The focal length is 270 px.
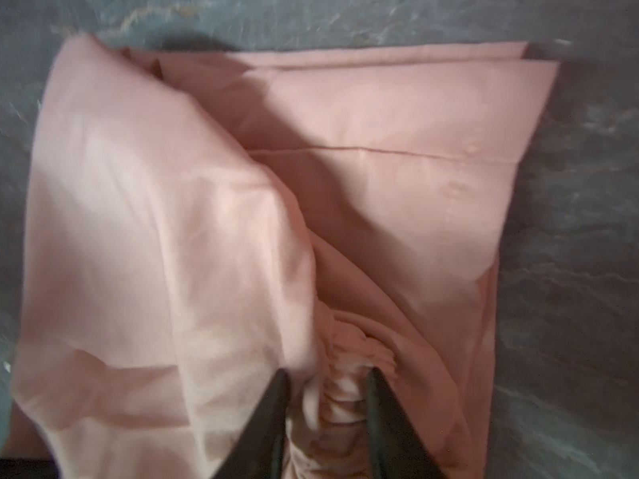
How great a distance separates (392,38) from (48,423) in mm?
234

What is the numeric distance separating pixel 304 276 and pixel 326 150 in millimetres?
49

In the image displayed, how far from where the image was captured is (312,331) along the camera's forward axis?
0.280ft

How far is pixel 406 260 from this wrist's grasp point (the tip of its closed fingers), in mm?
54

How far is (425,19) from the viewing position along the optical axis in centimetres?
13.3

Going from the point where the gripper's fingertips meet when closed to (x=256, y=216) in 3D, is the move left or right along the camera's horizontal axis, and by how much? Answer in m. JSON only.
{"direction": "left", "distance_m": 0.021}

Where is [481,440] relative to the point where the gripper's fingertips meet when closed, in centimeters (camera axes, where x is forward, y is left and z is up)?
(1.9, -6.8, -3.1)

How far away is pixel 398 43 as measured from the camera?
0.135 meters

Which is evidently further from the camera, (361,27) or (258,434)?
(361,27)

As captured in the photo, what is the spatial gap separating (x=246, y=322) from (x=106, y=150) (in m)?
0.079

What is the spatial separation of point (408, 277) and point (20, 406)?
0.589 feet

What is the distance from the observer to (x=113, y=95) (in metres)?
0.103

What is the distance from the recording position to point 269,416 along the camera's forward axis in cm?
6.8

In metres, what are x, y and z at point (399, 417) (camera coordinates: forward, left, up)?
(0.065, -0.019, -0.040)

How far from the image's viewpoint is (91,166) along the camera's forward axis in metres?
0.105

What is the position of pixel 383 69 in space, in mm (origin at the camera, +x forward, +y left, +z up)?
(105, -26, 64)

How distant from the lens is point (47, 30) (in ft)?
0.805

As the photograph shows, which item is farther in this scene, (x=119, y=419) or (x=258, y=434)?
(x=119, y=419)

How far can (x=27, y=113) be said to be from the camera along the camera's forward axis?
246mm

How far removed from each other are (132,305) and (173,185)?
61 mm

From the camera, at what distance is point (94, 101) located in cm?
10.5

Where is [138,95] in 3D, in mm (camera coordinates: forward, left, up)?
(100, 68, 50)

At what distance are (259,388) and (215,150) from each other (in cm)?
7.6

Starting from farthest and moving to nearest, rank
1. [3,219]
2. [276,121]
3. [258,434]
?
[3,219], [276,121], [258,434]

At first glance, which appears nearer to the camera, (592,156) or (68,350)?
(592,156)

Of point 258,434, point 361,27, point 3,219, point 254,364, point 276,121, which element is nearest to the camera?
point 258,434

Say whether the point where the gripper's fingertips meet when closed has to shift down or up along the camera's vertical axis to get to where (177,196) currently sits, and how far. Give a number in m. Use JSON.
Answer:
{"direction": "up", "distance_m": 0.062}
